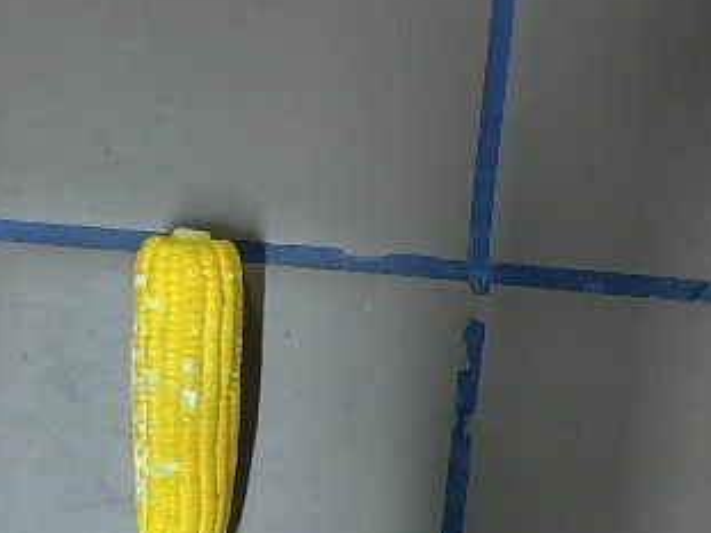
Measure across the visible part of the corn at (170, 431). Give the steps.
Actual span: about 4.6 cm
Endpoints: (133, 430), (236, 433)
Apparent span = sqrt((236 - 133)^2 + (433 - 430)^2) = 103 px
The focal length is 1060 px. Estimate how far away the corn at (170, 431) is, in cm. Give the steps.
Depth = focal length * actual span / apparent span = 1060 * 4.6 / 103 = 47.3 cm
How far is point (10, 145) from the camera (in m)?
0.48
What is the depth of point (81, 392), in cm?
49.9
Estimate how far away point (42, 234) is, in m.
0.49
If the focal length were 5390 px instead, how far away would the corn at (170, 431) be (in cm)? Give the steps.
Depth = focal length * actual span / apparent span = 5390 * 4.6 / 103 = 240.7 cm
